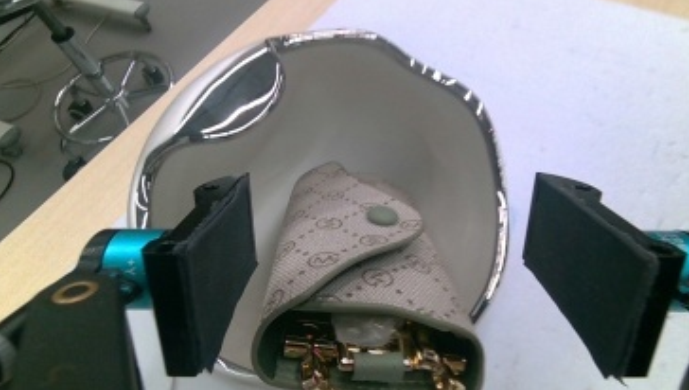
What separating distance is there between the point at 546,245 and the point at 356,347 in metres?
0.054

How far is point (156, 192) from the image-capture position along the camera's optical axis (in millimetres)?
123

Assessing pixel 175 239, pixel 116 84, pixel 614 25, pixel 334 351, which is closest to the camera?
pixel 175 239

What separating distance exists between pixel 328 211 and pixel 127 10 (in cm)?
152.8

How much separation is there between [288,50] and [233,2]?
4.763 feet

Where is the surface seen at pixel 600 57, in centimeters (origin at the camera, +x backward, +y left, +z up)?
(-28.0, -17.9, 9.5)

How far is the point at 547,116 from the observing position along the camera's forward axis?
25.8 cm

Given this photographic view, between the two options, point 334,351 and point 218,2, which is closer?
point 334,351

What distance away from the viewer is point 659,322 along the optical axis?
0.234 ft

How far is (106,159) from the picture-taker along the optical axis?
29.8 cm

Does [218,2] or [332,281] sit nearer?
[332,281]

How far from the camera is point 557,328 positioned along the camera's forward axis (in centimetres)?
19.1

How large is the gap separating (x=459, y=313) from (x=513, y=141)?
17.5 centimetres

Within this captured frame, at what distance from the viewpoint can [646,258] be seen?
0.225 feet

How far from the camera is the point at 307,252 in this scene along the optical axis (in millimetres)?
118

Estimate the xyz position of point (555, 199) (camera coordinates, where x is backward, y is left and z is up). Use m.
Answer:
(-0.094, -0.049, -0.001)

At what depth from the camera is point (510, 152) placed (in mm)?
247

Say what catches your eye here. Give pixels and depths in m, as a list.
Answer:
- grey key pouch (370, 262): 0.116 m
- bowl (407, 112): 0.171 m
